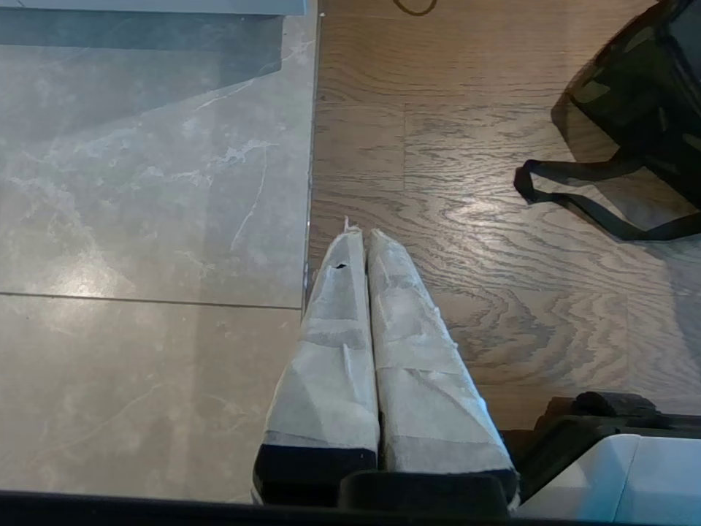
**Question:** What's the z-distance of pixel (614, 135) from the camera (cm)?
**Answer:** 66.0 centimetres

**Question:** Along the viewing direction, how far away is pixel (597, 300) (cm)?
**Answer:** 65.4 centimetres

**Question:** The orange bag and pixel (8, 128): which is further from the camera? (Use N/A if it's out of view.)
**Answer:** N/A

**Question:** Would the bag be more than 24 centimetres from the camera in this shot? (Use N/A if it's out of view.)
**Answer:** yes

